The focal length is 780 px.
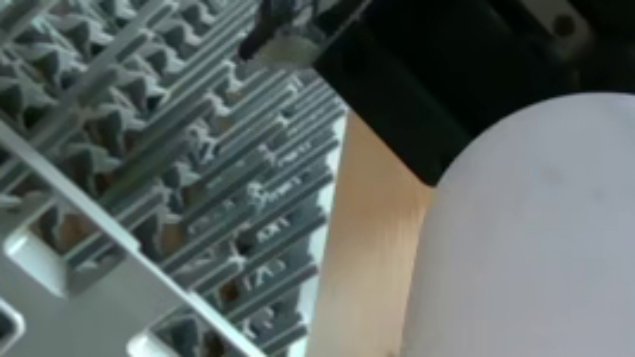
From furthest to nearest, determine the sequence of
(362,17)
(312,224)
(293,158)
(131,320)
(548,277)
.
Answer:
(293,158) → (312,224) → (131,320) → (362,17) → (548,277)

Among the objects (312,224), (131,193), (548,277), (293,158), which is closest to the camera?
(548,277)

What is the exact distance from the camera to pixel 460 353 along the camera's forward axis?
0.278 feet

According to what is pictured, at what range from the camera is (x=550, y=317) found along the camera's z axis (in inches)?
3.12

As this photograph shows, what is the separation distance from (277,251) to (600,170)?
1.470ft

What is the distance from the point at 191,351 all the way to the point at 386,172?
58.4 cm

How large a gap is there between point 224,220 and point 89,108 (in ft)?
0.371

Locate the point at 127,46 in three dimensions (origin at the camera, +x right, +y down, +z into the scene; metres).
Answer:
(-0.132, -0.093, 0.554)

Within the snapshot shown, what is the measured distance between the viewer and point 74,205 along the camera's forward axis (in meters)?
0.320

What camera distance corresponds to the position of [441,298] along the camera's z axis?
0.328 ft

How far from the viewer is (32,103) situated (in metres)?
0.471

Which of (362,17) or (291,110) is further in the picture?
(291,110)

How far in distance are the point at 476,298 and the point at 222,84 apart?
52.3 centimetres

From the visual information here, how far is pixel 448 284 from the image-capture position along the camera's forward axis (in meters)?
0.102

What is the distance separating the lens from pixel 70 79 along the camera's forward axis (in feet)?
1.646

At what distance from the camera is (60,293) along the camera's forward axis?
34.6 centimetres

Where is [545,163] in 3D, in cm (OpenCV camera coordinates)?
(3.4, -0.2, 11.4)

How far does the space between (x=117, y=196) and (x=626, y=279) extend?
0.425 m

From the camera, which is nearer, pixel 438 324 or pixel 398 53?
pixel 438 324

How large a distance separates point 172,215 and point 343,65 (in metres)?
0.325

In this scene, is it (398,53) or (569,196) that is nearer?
(569,196)

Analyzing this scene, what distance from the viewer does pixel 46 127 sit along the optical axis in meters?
0.454

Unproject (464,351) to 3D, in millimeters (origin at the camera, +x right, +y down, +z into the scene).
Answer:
(16, 19, 85)
